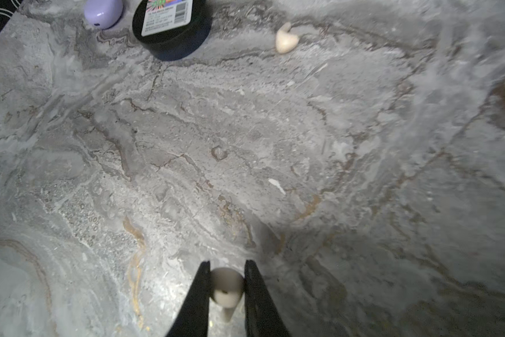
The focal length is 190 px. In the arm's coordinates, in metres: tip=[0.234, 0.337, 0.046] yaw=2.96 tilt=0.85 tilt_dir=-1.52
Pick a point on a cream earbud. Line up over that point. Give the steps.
Cream earbud: at (286, 40)
Going straight down, the gripper lands at: (230, 273)
Error right in the picture: about 0.043 m
Error up in the picture: about 0.161 m
Picture right, in the arm's axes = (cos(yaw), sin(yaw)) = (cos(2.96), sin(2.96)) = (-0.984, 0.181)
Picture up, in the arm's axes = (-sin(yaw), cos(yaw)) = (-0.181, -0.984)
Move = error right * picture right + error up * picture up = 0.043 * (-0.984, 0.181) + 0.161 * (-0.181, -0.984) = (-0.071, -0.151) m
Target = tip + move = (0.234, 0.337) + (-0.071, -0.151) = (0.163, 0.186) m
Length of the move = sqrt((-0.071)^2 + (-0.151)^2) = 0.167 m
Lined up to begin with (within 0.02 m)? 0.167 >= 0.02, so no
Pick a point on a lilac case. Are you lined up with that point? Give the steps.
Lilac case: at (100, 10)
Going straight down, the gripper lands at: (230, 273)
Error right in the picture: about -0.165 m
Error up in the picture: about 0.256 m
Picture right, in the arm's axes = (cos(yaw), sin(yaw)) = (cos(2.96), sin(2.96)) = (-0.984, 0.181)
Picture up, in the arm's axes = (-sin(yaw), cos(yaw)) = (-0.181, -0.984)
Move = error right * picture right + error up * picture up = -0.165 * (-0.984, 0.181) + 0.256 * (-0.181, -0.984) = (0.116, -0.282) m
Target = tip + move = (0.234, 0.337) + (0.116, -0.282) = (0.350, 0.055) m
Length of the move = sqrt(0.116^2 + (-0.282)^2) = 0.305 m
Lined up (within 0.02 m)? 0.305 >= 0.02, so no
